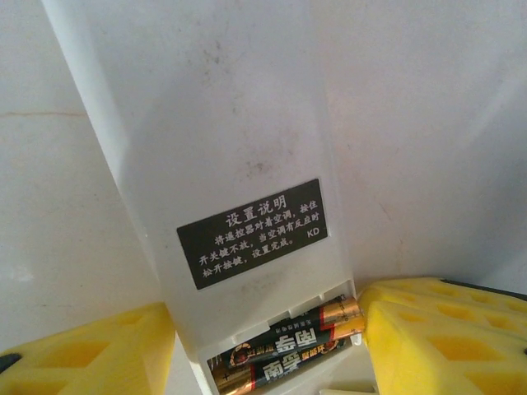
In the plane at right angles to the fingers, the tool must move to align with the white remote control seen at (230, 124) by 0.01 metres to the left and 0.06 metres up.
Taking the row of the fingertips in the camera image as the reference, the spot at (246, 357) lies below it.
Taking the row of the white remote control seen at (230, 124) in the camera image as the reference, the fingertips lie below it.
